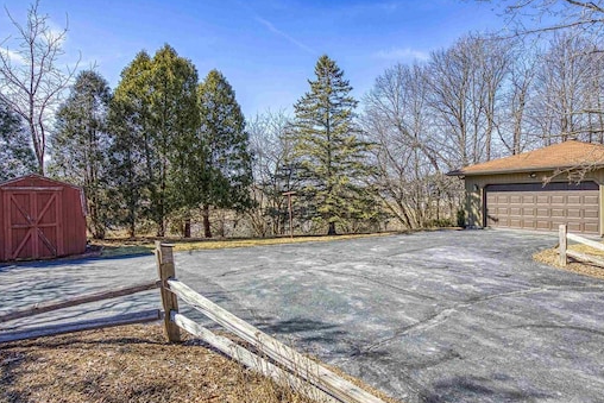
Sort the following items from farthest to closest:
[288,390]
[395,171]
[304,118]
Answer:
1. [395,171]
2. [304,118]
3. [288,390]

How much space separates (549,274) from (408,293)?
3198 millimetres

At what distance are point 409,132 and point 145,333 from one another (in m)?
20.5

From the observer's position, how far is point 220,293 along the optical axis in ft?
19.1

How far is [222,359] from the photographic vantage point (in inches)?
130

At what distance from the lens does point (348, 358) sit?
351cm

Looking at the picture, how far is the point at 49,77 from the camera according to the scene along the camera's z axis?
14274 mm

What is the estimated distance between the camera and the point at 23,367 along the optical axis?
2.98 m

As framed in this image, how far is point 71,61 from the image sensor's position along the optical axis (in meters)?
14.6

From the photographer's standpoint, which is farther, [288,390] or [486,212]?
[486,212]

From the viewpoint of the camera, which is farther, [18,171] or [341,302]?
[18,171]

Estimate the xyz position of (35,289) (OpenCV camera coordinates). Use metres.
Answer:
(-4.72, 1.56, 6.37)

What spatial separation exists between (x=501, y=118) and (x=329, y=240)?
1482cm

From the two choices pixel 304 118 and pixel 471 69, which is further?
pixel 471 69

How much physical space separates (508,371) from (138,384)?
3077 millimetres

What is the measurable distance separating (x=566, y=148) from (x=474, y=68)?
29.6 feet

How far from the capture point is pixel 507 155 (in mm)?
21829

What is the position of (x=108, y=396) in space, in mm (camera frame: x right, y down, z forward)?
(-1374, 1388, 2547)

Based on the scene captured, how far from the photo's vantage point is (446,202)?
21.5 metres

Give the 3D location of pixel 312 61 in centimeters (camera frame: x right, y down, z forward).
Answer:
(48, -689, 1850)

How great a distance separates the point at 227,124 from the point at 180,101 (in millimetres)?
2297

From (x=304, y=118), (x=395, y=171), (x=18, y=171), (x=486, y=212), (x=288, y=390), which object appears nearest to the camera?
(x=288, y=390)

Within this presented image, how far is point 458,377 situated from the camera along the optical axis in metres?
3.11
